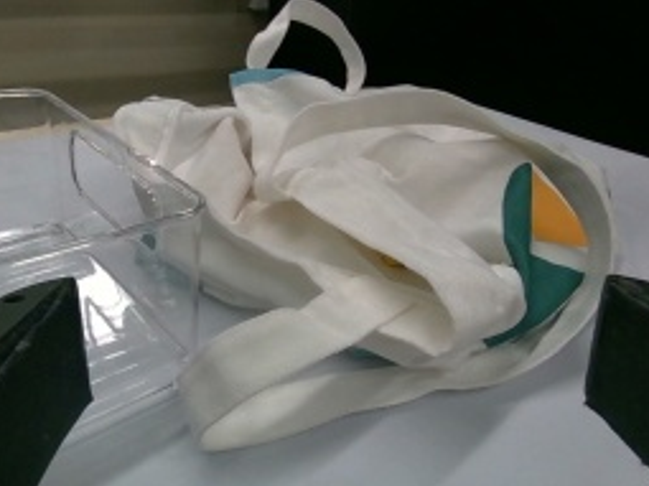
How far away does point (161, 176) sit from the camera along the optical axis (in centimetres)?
20.0

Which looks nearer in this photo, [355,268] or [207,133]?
[355,268]

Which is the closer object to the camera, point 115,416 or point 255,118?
point 115,416

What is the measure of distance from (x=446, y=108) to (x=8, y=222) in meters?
0.246

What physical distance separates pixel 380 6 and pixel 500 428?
33.78 inches

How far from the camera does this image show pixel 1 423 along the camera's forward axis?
6.5cm

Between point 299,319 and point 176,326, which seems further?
point 176,326

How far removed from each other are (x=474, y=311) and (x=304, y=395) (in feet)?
0.239

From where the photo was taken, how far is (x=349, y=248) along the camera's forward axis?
0.775ft

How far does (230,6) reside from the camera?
1.728 m

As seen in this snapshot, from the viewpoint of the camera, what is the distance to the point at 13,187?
33.4cm

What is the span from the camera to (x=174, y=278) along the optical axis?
19.6 centimetres

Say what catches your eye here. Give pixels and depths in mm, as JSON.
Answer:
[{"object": "bag", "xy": [380, 225], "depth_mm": 222}]

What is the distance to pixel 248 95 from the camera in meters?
0.324

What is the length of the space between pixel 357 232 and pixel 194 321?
0.232 feet

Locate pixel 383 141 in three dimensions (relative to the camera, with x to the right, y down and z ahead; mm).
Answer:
(29, -51, 282)

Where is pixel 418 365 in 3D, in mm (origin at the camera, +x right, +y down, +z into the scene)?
(38, 50, 228)

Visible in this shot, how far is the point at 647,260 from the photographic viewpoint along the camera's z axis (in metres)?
0.370
